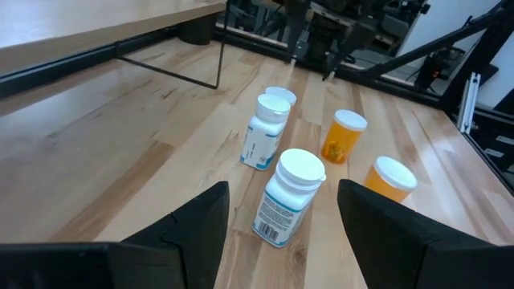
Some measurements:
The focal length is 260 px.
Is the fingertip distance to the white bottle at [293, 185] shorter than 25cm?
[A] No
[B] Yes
B
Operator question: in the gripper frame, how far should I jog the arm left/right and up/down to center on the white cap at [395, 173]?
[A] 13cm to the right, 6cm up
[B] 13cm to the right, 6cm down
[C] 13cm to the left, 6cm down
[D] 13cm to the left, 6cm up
B
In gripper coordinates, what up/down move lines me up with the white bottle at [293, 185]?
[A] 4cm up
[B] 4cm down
B
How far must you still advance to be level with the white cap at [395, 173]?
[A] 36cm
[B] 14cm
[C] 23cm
B
